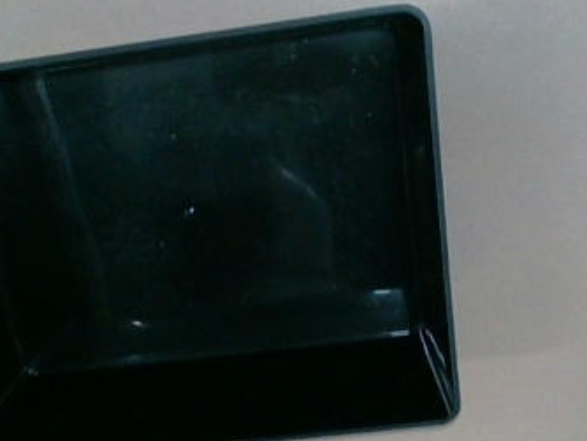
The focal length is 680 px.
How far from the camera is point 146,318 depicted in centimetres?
50.6

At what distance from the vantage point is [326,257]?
1.583 ft

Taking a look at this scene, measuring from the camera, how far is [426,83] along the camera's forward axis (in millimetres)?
351

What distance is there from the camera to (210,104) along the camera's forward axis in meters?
0.453

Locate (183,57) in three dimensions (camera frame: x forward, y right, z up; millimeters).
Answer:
(443, -71, 106)

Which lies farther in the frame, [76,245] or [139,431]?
[76,245]

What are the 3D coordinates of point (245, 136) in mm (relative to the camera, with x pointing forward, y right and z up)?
(458, -32, 56)

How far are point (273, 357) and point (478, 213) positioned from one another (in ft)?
0.588

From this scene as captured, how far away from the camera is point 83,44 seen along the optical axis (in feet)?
1.476

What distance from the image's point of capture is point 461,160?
458 mm

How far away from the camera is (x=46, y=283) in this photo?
1.649 ft

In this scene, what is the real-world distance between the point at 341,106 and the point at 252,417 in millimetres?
209

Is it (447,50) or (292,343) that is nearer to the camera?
(447,50)

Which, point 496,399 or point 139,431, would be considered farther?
point 496,399

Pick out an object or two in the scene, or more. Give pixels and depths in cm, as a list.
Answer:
- box (440, 311): 41.2 cm

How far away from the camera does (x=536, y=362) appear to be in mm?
500

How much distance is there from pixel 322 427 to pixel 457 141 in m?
0.206

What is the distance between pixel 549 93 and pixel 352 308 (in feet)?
0.654
